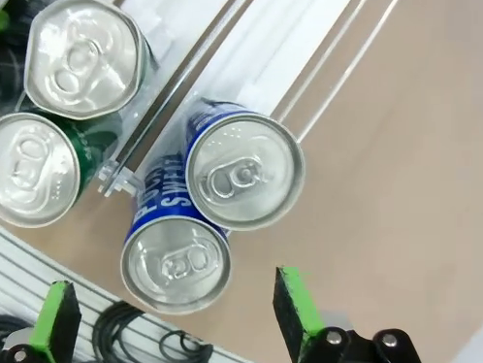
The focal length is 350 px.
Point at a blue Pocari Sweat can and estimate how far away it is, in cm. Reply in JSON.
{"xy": [176, 259], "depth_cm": 15.7}
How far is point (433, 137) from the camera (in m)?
0.296
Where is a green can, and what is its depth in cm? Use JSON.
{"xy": [38, 159], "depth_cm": 13.9}
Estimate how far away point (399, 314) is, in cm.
35.9
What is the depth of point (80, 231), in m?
0.300
